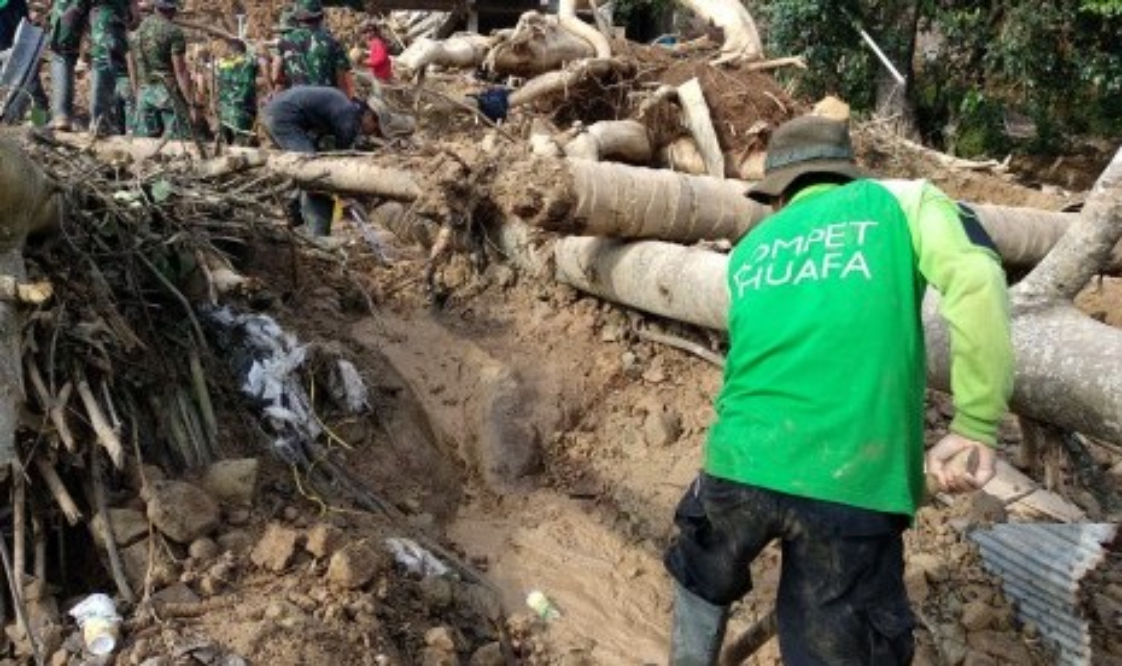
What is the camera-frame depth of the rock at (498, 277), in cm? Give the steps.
Edge pixels: (483, 275), (518, 275)
Physical size across the view: about 17.3 cm
Size in pixels = 518 - 483 = 35 px
Focal length: about 1110 px
Distance from the camera = focal length * physical size / size in pixels = 1110 * 17.3 / 35 = 548.7 cm
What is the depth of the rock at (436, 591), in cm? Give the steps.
Edge pixels: (418, 589), (454, 589)
Physical size across the view: about 11.4 cm
Size in pixels = 454 - 418 = 36 px
Distance from the camera = focal length * physical size / size in pixels = 1110 * 11.4 / 36 = 351.5 cm
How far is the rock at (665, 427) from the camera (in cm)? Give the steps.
Edge pixels: (643, 427), (682, 427)
Physical size across the view: about 16.9 cm
Size in pixels = 682 - 643 = 39 px
Distance from the camera = focal length * physical size / size in pixels = 1110 * 16.9 / 39 = 481.0 cm
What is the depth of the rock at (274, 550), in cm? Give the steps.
Edge pixels: (285, 526), (265, 569)
Physical size across the view: about 14.1 cm
Size in pixels = sqrt((285 - 265)^2 + (569 - 526)^2) = 47 px
Distance from the camera = focal length * physical size / size in pixels = 1110 * 14.1 / 47 = 333.0 cm
